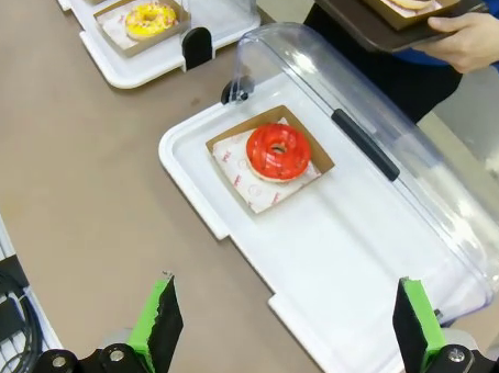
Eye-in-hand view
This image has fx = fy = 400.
Prompt: teleop here, will the donut located at [279, 154] fit between the pads at 7 centimetres open? (Y/N)
Response: N

